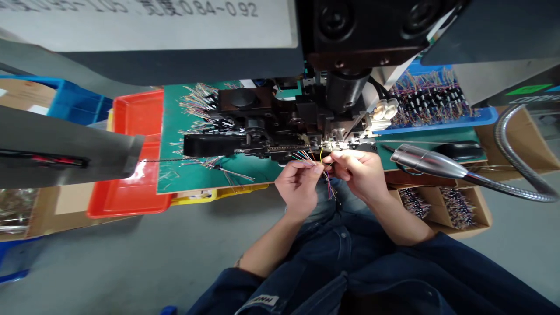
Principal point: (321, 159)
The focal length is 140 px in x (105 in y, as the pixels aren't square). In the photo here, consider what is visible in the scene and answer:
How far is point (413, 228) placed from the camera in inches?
10.60

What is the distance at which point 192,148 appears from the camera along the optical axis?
7.68 inches

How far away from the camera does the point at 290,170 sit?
0.739ft

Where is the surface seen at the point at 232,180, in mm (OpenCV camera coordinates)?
(-210, 65, 327)

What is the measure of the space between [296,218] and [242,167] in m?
0.204

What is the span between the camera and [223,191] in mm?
562

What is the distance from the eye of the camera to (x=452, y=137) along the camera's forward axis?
1.186 feet

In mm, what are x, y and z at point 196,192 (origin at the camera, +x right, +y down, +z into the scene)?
(-440, 156, 489)

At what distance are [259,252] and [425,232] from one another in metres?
0.337

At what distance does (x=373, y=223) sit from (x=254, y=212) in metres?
0.914

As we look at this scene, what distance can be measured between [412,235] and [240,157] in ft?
1.428

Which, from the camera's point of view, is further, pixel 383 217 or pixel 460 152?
pixel 460 152

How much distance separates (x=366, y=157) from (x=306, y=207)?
0.488 feet

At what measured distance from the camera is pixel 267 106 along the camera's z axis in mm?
126

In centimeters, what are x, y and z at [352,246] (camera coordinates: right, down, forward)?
(7.1, 25.7, 30.5)

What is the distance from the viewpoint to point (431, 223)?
0.933m

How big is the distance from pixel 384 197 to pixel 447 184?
45.1 centimetres

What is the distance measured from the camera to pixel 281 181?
0.750ft

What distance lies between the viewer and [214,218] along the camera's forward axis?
3.411 ft
